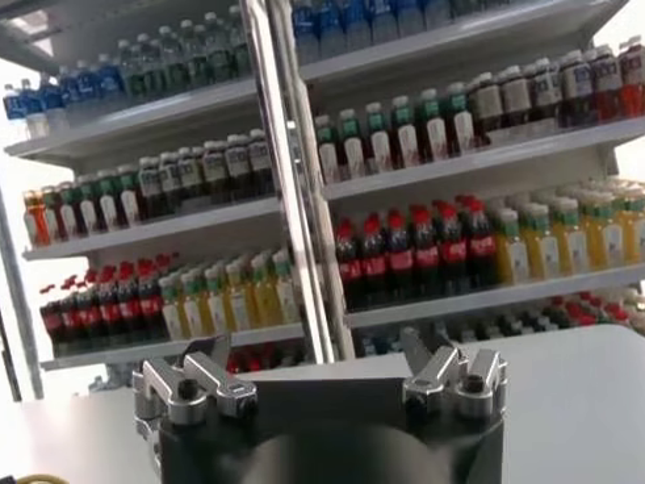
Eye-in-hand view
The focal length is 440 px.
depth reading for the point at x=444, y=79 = 1.41 metres
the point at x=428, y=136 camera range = 1.18 metres
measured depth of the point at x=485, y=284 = 1.16 metres
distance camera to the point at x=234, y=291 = 1.25 metres
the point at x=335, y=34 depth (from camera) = 1.23 metres
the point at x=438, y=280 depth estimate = 1.17 metres
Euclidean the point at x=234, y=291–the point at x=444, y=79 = 0.94 metres
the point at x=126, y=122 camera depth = 1.28 metres
